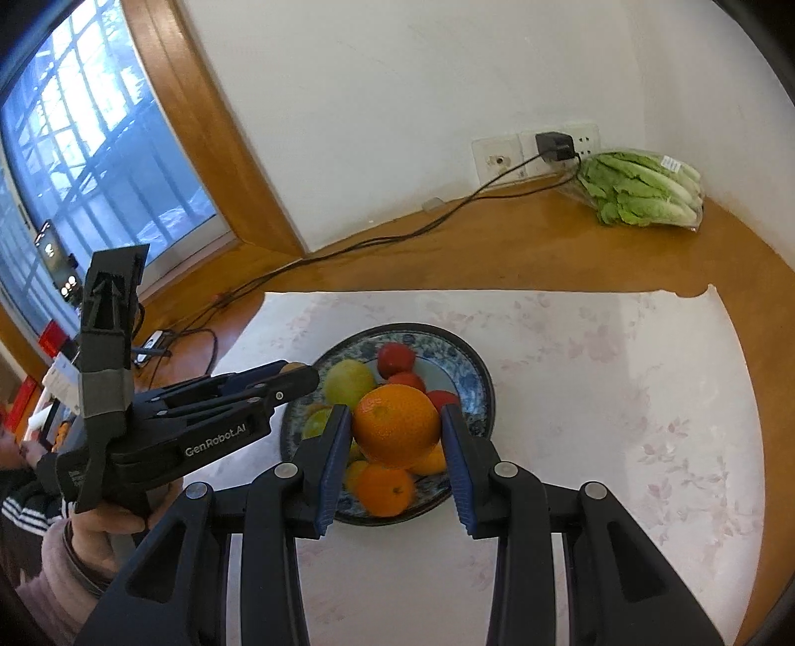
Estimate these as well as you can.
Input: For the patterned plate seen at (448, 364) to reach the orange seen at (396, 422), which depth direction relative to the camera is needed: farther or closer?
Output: closer
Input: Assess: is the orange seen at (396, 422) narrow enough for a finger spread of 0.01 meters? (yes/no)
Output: no
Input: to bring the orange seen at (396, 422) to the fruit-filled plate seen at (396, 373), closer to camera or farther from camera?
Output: farther
